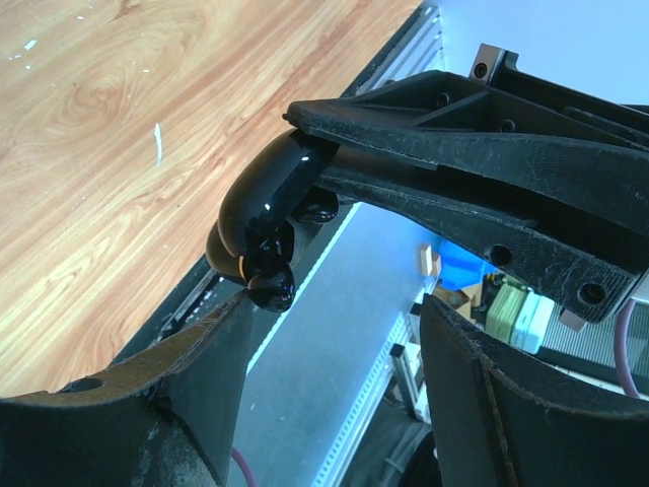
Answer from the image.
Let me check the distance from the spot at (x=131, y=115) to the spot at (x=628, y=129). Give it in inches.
12.6 in.
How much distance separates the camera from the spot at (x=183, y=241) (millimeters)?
402 mm.
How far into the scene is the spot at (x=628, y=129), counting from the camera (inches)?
5.7 in.
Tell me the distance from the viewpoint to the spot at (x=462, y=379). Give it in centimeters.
9.4 cm.
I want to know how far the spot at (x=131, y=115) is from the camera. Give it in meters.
0.336 m.
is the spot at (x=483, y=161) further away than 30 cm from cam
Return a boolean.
False
